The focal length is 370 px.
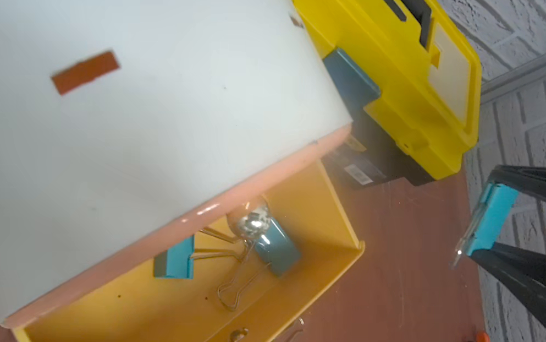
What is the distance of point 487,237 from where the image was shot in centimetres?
26.8

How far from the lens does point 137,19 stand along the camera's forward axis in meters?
0.14

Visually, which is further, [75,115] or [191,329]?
[191,329]

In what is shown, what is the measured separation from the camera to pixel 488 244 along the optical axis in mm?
269

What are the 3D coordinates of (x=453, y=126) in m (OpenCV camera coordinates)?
(0.193, -0.043, 0.412)

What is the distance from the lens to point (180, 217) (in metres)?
0.13

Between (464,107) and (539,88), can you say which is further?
(539,88)

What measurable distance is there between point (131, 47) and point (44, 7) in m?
0.03

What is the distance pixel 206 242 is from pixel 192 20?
178 mm

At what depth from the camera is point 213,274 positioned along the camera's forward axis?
0.934 ft

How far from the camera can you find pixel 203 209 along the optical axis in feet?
0.44

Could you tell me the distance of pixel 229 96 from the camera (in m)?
0.15

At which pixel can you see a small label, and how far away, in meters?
(358,173), 0.526 meters

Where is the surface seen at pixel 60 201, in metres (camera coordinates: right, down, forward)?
(-0.074, 0.010, 0.126)

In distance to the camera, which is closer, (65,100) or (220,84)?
(65,100)

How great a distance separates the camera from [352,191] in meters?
0.57

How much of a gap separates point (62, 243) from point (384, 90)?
0.34 m

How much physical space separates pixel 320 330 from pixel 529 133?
587mm
